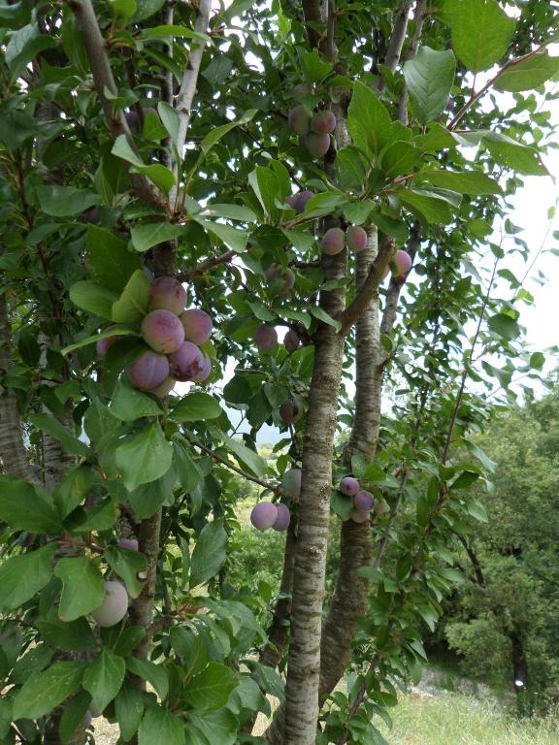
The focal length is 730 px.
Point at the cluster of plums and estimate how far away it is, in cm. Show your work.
Position in the image: (169, 340)
Edge pixels: (159, 397), (179, 282)
Span in pixels = sqrt((179 - 159)^2 + (397 - 282)^2) = 117 px
True span: about 9.1 cm
Distance from the camera = focal length * true span / span in pixels = 730 * 9.1 / 117 = 56.8 cm
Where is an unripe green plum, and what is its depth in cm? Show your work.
Position in the image: (112, 604)
Edge pixels: (103, 627), (120, 582)
Span in pixels = sqrt((120 - 103)^2 + (627 - 582)^2) = 48 px
True span: about 4.3 cm
Distance from the camera = focal length * true span / span in pixels = 730 * 4.3 / 48 = 65.4 cm
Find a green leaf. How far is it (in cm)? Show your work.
Position in the image: (462, 181)
Edge pixels: (416, 176), (502, 189)
Span in pixels = sqrt((502 - 416)^2 + (189 - 176)^2) = 87 px
True span: about 6.8 cm
Distance from the camera = focal length * true span / span in pixels = 730 * 6.8 / 87 = 57.1 cm
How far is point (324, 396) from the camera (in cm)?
90.6
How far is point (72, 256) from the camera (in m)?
0.811
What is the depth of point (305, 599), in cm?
86.4
